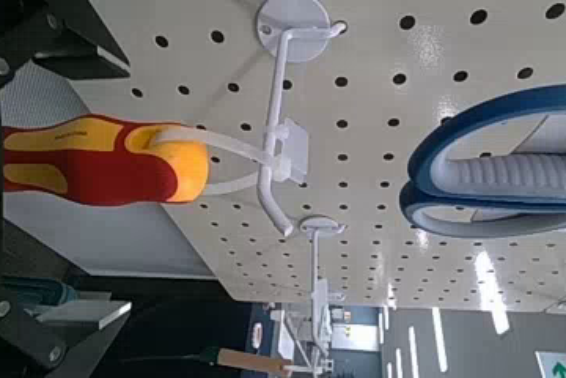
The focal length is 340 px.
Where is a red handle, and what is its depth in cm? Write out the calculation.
Location: (88, 161)
Endpoints: (106, 117), (106, 205)
Size in the image = 205 - 117 = 88 px
Physical size ≈ 2.9 cm
Depth = focal length · physical size / size in the image = 340 · 2.9 / 88 = 11.2 cm
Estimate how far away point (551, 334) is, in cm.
215.5
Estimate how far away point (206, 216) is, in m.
0.300
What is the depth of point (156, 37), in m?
0.165
